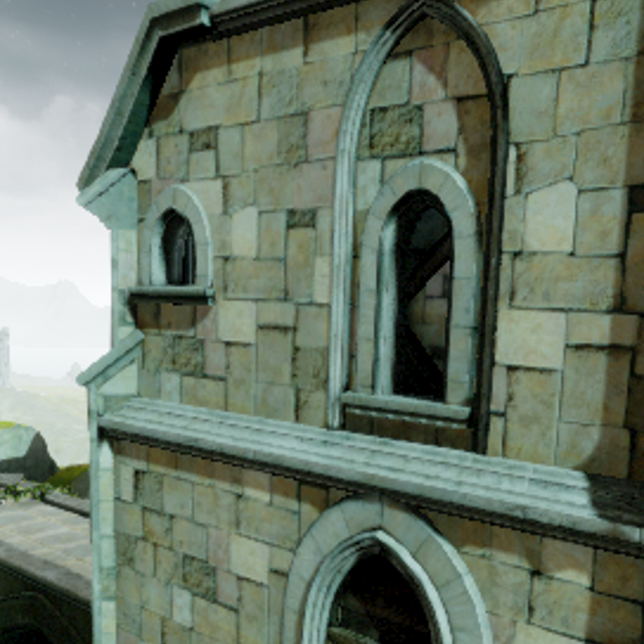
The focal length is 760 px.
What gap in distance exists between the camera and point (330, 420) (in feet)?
25.2

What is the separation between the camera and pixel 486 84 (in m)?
6.60

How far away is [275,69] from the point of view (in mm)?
8337

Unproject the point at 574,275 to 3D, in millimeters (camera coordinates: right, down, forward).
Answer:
(2008, -337, 5962)

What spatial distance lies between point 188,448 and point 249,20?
15.1ft

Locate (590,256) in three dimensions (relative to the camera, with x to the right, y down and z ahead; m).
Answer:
(2.11, -0.48, 5.88)

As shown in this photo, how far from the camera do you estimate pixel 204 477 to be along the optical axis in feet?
28.6

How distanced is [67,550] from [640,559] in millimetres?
16476

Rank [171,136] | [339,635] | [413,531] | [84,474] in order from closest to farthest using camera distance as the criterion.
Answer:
[413,531], [339,635], [171,136], [84,474]

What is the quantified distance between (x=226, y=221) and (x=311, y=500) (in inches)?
129

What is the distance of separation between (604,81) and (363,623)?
5.24m

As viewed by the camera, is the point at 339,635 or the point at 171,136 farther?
the point at 171,136

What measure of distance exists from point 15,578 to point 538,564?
14908 millimetres

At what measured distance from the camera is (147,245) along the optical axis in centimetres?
979

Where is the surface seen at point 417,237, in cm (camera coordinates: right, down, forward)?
(117, -93, 916)

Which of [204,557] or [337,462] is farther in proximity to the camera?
[204,557]

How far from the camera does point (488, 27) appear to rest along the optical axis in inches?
260

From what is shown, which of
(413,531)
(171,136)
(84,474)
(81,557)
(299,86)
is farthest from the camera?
(84,474)

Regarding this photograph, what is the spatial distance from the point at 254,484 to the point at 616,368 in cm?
414

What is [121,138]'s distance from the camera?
979 cm

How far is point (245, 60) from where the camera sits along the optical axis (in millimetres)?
8664

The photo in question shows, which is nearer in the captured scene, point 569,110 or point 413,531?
point 569,110

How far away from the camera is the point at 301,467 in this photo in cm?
746
